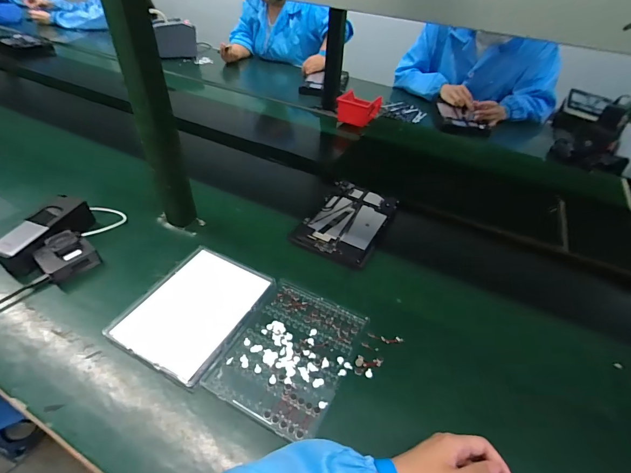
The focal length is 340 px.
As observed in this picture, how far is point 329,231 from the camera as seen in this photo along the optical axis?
69.5 centimetres

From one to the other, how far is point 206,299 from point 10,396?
37.2 centimetres

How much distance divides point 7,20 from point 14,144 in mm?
1675

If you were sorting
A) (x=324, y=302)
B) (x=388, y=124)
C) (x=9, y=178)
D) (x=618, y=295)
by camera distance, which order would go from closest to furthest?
(x=324, y=302) → (x=618, y=295) → (x=9, y=178) → (x=388, y=124)

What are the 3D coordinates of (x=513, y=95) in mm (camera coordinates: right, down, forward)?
(721, -515, 1245)

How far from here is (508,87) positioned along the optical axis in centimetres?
124.9

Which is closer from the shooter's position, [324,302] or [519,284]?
[324,302]

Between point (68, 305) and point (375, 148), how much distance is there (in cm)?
99.2

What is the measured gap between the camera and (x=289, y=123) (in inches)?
74.94

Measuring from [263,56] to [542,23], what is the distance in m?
1.504

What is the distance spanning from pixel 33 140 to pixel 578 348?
124.1 centimetres

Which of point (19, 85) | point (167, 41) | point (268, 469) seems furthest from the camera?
point (19, 85)

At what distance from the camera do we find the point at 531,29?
0.977 ft

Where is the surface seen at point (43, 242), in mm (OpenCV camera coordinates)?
(-462, 11, 580)

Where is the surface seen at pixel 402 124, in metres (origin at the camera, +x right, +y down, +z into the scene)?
(0.283, -0.364, 1.112)

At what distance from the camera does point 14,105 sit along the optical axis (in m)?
1.992

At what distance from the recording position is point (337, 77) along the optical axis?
3.554 ft

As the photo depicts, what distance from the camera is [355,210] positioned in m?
0.752

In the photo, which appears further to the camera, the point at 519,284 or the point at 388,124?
the point at 388,124

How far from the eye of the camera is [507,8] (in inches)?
11.52

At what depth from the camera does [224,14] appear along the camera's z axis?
5.221 feet

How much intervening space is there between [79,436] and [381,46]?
5.873 ft

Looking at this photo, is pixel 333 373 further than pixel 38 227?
No
